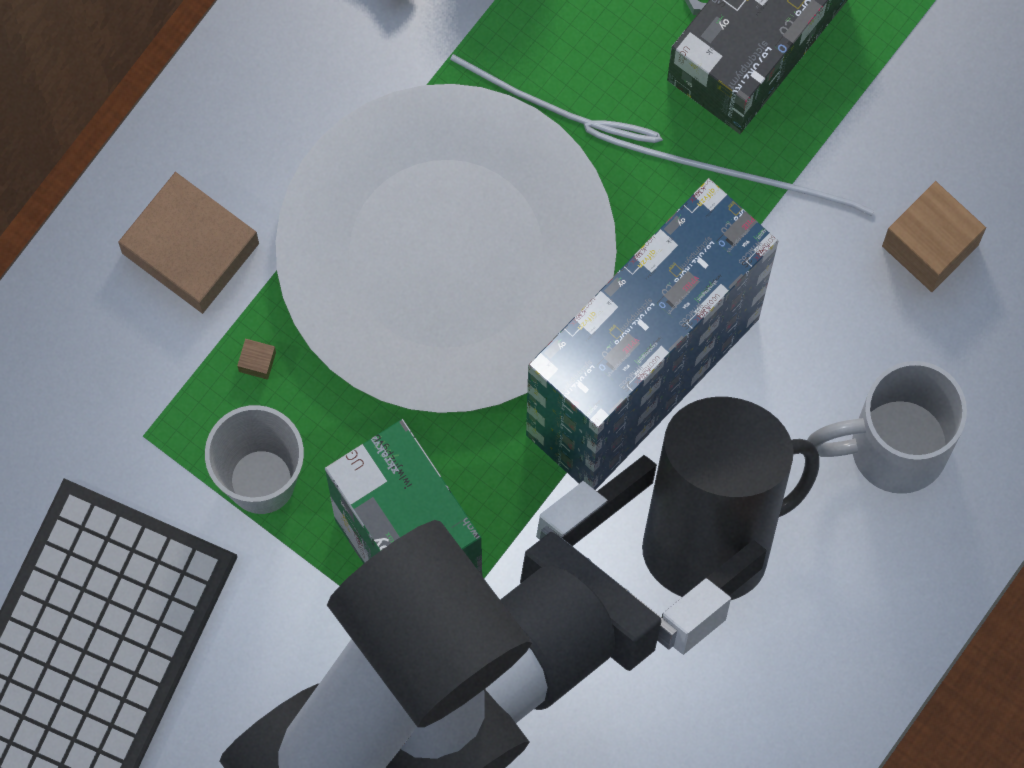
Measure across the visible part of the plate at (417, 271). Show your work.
Actual size ≈ 23.3 cm
Endpoints: (340, 375), (538, 110)
Size in pixels = √((538 - 340)² + (375 - 110)²) = 331 px
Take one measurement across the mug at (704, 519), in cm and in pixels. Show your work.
Actual size ≈ 13.9 cm
Endpoints: (667, 588), (765, 409)
Size in pixels = √((765 - 667)² + (588 - 409)²) = 204 px
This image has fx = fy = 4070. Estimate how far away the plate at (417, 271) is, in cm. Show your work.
Distance from the camera = focal length · actual size / size in pixels = 4070 · 23.3 / 331 = 286.5 cm
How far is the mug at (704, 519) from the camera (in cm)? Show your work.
Distance from the camera = focal length · actual size / size in pixels = 4070 · 13.9 / 204 = 277.3 cm
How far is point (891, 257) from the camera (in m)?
2.824
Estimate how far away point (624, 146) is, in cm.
283.8
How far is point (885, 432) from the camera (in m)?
2.791
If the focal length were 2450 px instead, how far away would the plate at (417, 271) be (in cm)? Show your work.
Distance from the camera = focal length · actual size / size in pixels = 2450 · 23.3 / 331 = 172.5 cm
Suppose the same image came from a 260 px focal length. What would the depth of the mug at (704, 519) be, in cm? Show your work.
Distance from the camera = focal length · actual size / size in pixels = 260 · 13.9 / 204 = 17.7 cm
